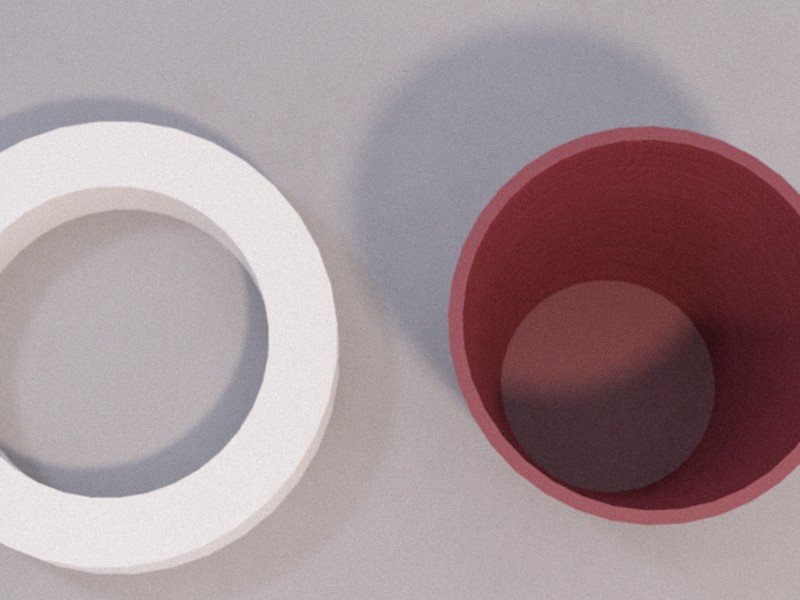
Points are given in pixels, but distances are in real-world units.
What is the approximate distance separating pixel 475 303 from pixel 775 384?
7.3 cm

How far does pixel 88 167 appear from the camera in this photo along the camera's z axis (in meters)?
0.51

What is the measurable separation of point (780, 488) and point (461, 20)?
144 mm

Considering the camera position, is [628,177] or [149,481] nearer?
[628,177]

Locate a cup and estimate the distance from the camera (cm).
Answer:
(636, 325), 52.3 cm

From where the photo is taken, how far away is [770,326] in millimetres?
477

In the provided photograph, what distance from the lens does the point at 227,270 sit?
0.53 metres

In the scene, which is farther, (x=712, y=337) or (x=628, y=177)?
(x=712, y=337)

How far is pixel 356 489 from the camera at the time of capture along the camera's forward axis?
0.52 metres

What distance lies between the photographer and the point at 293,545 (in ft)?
1.69

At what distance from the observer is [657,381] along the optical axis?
0.52 meters

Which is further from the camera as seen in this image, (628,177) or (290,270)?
(290,270)

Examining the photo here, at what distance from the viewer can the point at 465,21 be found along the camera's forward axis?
543 mm

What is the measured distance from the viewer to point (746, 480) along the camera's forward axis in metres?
0.44

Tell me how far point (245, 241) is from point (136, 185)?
30mm

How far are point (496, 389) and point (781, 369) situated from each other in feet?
0.24

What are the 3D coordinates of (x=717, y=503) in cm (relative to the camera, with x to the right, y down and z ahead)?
(6.5, 4.2, 42.9)

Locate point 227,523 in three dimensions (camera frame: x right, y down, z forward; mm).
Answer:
(-41, 53, 493)
